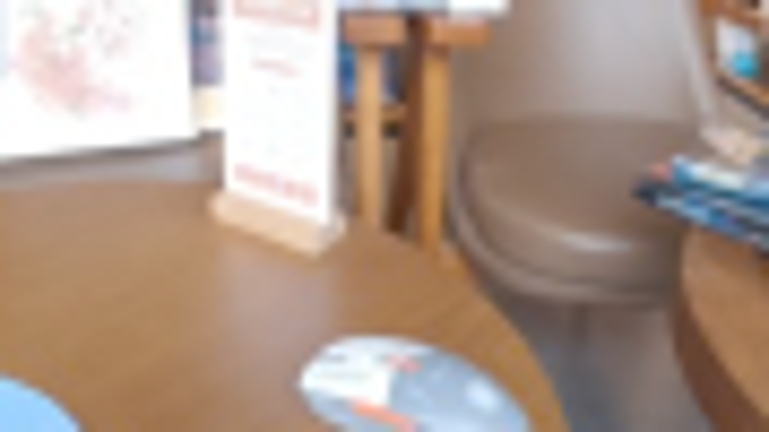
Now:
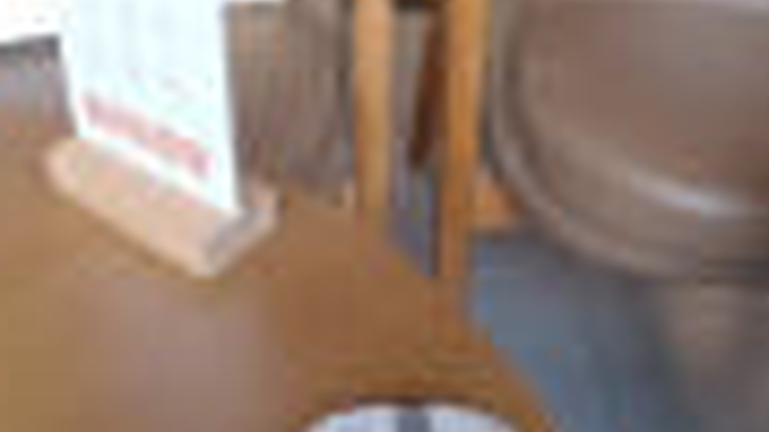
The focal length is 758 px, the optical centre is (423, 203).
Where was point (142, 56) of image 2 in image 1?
[281, 142]
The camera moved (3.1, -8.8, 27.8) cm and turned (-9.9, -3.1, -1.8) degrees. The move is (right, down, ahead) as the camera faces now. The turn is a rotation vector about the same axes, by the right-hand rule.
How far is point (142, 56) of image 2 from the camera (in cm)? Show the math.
Same point in image 1: (281, 142)
Lens distortion: too large to triangulate
Depth by eye: about 26.2 cm
